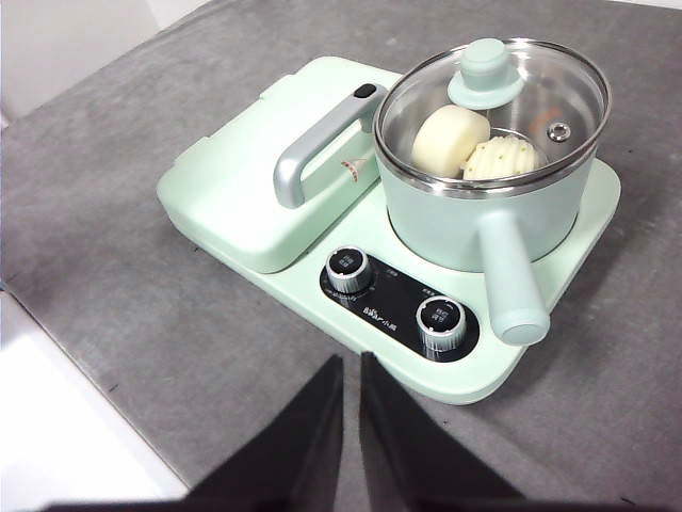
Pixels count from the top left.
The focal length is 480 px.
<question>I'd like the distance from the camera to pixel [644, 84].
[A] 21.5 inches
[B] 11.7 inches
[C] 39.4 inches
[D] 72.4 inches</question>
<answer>A</answer>
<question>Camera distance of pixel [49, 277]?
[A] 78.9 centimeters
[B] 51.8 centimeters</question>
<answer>B</answer>
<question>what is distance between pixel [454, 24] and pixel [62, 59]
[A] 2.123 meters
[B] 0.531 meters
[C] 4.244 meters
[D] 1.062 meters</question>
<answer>D</answer>
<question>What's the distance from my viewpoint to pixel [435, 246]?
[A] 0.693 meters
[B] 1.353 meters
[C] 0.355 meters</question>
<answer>C</answer>
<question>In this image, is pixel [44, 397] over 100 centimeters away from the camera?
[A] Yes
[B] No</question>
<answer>B</answer>
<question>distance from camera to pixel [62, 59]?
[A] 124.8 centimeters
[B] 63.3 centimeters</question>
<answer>A</answer>
